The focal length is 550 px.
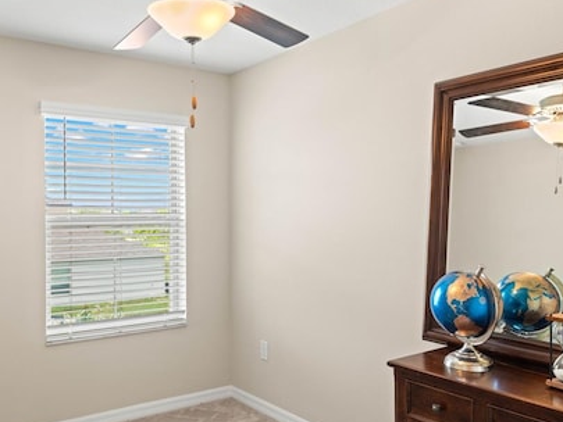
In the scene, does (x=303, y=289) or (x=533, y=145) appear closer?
(x=533, y=145)

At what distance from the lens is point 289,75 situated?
3629 mm

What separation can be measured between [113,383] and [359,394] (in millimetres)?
1629

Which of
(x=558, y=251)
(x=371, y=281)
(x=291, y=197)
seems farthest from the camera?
(x=291, y=197)

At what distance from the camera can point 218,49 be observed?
3513 millimetres

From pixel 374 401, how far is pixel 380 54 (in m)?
1.88

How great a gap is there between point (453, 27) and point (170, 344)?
2701mm

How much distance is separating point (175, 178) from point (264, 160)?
2.17 ft

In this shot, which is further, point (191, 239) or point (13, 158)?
point (191, 239)

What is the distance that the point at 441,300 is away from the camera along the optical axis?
226 centimetres

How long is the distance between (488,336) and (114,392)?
2.48m

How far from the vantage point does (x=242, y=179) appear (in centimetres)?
408

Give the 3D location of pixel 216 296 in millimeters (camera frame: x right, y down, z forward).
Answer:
(-496, 644, 4124)

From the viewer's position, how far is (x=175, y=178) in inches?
155

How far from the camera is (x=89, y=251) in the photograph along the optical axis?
3.53 m

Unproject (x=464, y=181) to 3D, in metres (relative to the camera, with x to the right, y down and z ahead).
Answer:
(0.84, -0.14, 2.62)

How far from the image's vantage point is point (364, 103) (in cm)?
313

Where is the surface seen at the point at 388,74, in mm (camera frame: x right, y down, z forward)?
(562, -726, 2996)

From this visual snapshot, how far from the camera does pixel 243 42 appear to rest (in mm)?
3385

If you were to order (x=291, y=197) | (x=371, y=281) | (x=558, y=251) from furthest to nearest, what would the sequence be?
1. (x=291, y=197)
2. (x=371, y=281)
3. (x=558, y=251)

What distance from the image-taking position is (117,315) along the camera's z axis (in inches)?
144

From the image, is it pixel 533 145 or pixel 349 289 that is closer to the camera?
pixel 533 145

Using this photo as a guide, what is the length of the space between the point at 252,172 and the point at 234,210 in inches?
14.1
